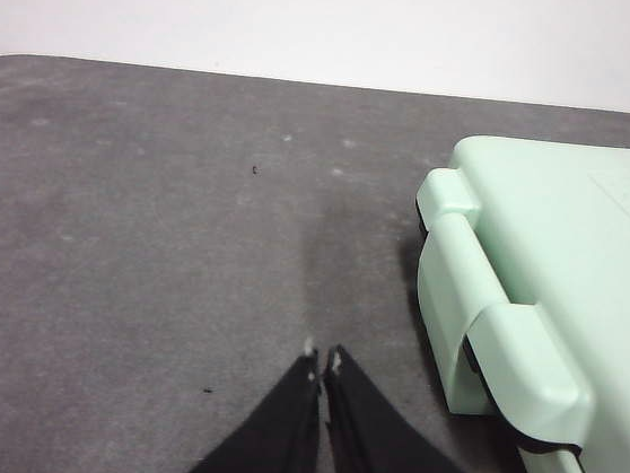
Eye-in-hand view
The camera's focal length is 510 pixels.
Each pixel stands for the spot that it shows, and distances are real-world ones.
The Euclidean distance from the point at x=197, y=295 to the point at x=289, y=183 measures 0.161 m.
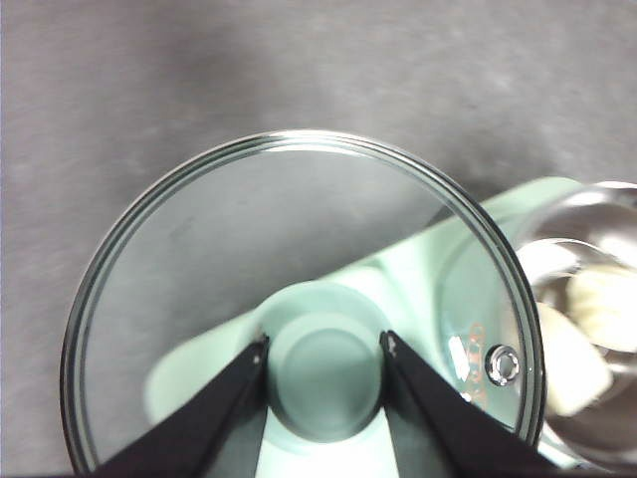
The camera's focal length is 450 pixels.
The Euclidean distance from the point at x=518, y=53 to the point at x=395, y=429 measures 0.422 m.
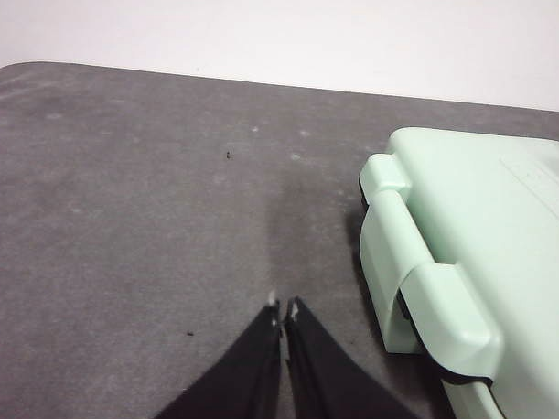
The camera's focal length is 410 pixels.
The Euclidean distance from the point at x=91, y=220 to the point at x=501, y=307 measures 0.290 m.
